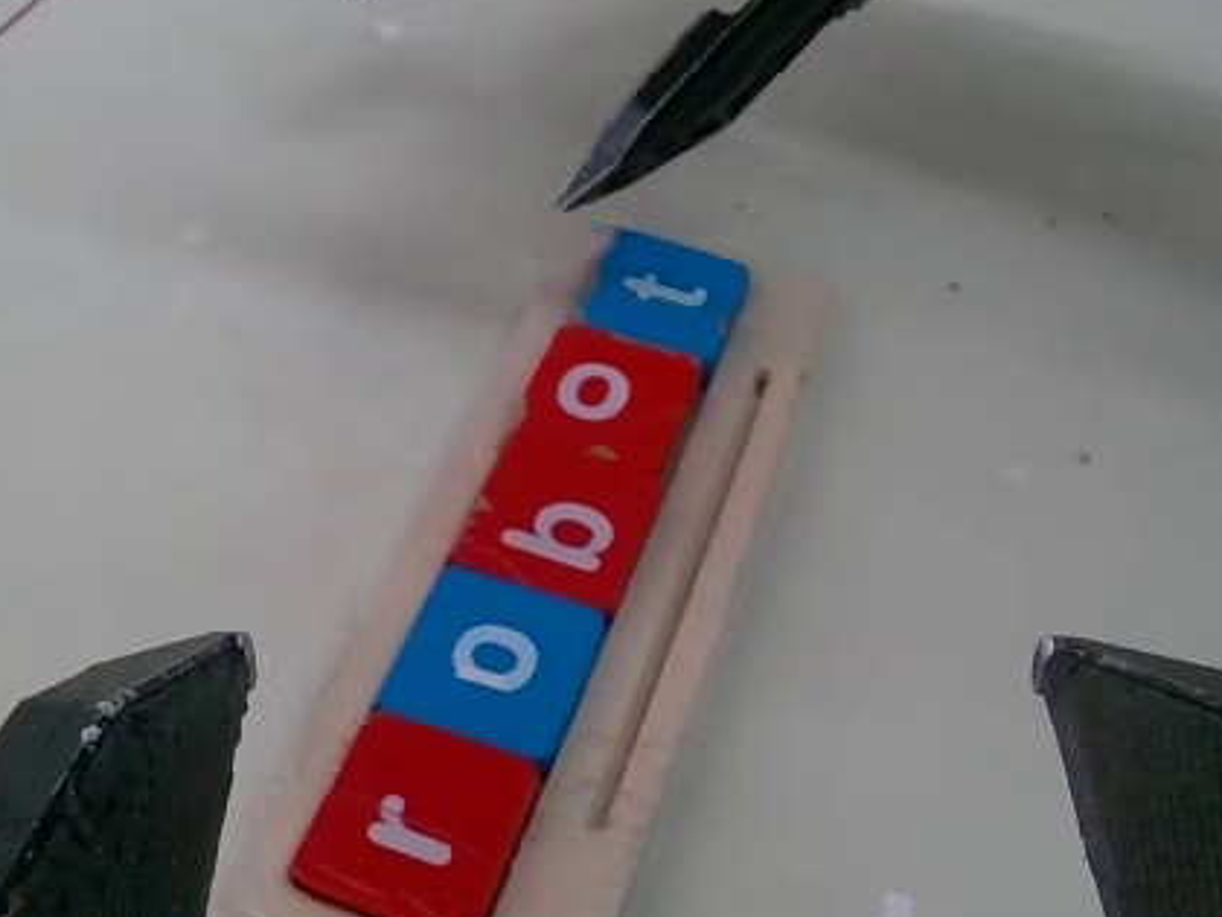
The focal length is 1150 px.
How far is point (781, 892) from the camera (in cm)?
18.2
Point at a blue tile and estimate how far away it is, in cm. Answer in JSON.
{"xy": [496, 665], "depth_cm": 19.5}
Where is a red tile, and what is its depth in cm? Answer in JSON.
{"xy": [560, 525], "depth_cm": 21.0}
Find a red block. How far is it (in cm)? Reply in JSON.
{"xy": [411, 839], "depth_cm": 17.8}
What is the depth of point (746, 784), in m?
0.193
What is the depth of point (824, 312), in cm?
25.0
